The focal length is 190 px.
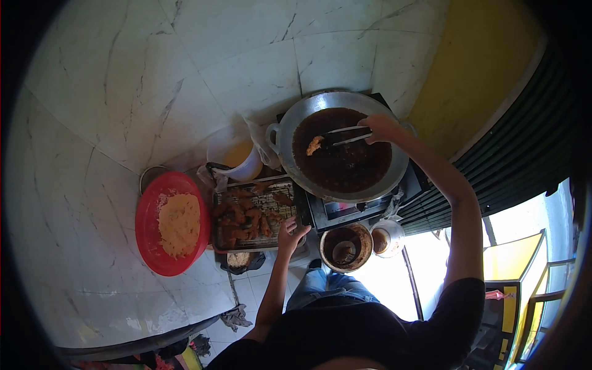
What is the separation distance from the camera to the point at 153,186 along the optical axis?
0.692 metres

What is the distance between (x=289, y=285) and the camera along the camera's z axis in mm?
1220

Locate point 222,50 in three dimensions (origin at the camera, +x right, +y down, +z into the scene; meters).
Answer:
(-0.208, -0.379, 0.419)

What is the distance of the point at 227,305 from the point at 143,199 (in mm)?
980

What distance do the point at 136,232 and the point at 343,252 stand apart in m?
1.248

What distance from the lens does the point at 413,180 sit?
0.575m

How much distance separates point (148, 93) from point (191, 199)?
54.5 centimetres

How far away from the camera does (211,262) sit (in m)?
1.207

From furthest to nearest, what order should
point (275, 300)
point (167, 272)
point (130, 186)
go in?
point (130, 186) → point (167, 272) → point (275, 300)

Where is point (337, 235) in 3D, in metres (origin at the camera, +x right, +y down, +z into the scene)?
(0.303, 0.384, 1.306)

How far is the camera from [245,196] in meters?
0.740

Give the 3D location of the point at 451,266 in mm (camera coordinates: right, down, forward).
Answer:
(244, 131, 197)

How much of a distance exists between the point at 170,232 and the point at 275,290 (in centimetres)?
67.4

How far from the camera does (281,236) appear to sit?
1.676 feet

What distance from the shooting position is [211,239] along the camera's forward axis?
0.721 meters

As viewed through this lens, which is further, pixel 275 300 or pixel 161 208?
pixel 161 208

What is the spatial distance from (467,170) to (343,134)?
0.495 metres

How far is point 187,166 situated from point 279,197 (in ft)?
1.667

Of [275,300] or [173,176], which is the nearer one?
[275,300]

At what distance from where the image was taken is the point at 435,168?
11.75 inches

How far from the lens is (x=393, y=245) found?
1211mm

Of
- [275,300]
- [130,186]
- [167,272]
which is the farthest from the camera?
[130,186]
